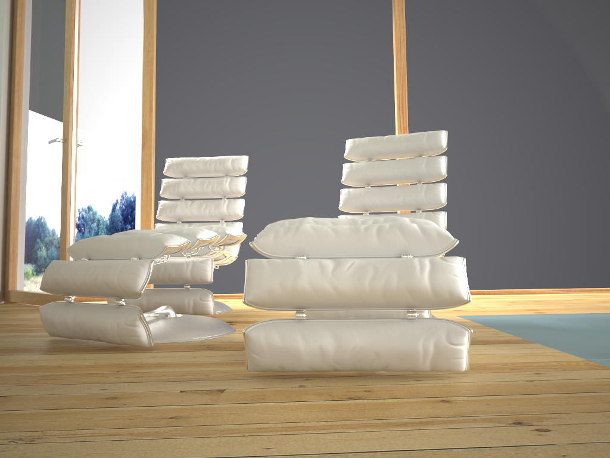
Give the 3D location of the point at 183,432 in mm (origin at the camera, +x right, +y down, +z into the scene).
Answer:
(-214, 386, 931)

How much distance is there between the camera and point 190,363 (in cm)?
153

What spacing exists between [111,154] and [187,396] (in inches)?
1130

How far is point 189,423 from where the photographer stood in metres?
0.98

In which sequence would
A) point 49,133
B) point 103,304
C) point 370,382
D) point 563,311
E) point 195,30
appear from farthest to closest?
point 195,30 → point 49,133 → point 563,311 → point 103,304 → point 370,382

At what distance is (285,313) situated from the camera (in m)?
2.79

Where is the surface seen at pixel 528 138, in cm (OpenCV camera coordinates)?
(170, -57, 402)

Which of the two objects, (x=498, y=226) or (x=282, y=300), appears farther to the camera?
(x=498, y=226)

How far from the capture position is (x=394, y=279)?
1.30 meters

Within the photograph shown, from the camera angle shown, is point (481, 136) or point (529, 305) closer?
point (529, 305)

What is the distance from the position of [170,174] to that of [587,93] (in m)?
3.20

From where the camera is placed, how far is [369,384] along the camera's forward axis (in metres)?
1.26

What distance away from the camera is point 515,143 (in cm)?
402

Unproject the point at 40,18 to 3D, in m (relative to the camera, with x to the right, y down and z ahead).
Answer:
(-1.77, -1.30, 3.54)

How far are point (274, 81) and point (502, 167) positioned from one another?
1.83 m

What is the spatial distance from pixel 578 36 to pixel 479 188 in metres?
1.45

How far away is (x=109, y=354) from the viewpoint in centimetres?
169

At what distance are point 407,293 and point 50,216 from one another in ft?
8.88

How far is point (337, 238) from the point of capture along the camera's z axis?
144 cm

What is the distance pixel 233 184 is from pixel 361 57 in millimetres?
1477

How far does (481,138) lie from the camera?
13.1 feet

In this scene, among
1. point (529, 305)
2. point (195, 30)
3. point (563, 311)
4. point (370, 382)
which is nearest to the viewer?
point (370, 382)

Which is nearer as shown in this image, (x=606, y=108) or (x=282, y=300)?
(x=282, y=300)
